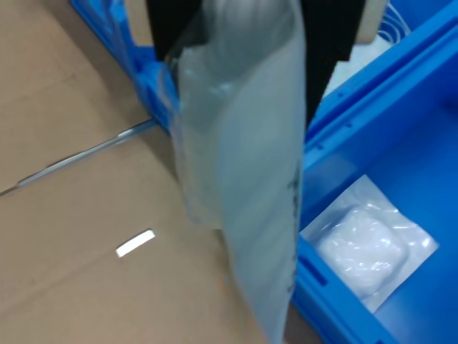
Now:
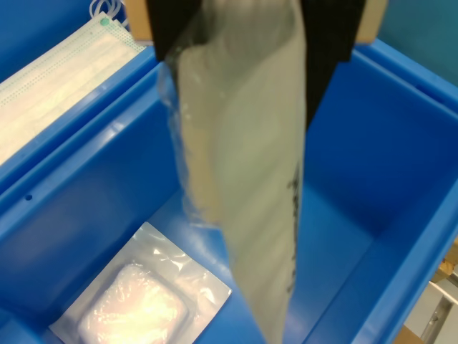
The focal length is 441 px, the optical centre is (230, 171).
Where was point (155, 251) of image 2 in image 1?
[369, 204]
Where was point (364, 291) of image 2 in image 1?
out of view
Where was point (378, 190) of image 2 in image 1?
out of view
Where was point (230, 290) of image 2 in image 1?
[438, 243]
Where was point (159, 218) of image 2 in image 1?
[369, 175]
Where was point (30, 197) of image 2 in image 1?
[345, 130]
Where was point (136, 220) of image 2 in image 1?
[357, 173]
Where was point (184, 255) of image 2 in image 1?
[394, 209]
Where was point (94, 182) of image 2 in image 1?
[374, 128]
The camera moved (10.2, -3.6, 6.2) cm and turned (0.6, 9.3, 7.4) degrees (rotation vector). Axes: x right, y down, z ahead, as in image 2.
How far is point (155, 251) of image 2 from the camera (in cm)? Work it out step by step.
Same point in image 1: (369, 204)
Lens distortion: small
With the camera's turn undone = (369, 204) rotated by (-0.6, -9.3, -7.4) degrees = (297, 194)
Shift in x = 297 − 155 = 142 px
Pixels from centre = 297 − 230 = 67 px
Depth = (focal length × move right − pixels from centre × move ahead) ÷ shift = (441 × 10.2 − 67 × 6.2) ÷ 142 = (4498.2 − 415.4) ÷ 142 = 4082.8 ÷ 142 = 28.8 cm
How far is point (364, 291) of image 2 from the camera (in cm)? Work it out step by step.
Same point in image 1: out of view, so can't triangulate
Estimated depth ≈ 22.3 cm
